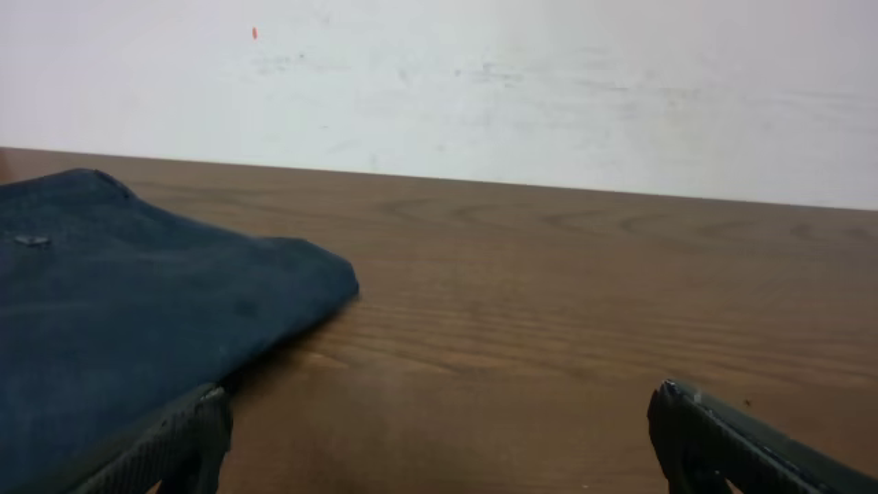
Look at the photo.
Still short of the blue cloth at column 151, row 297 after the jaws advance 4 inches straight ahead?
Yes
Which way, and how far, should the hand shift sideways to be centered on the blue cloth?
It comes to 6.5 inches left.
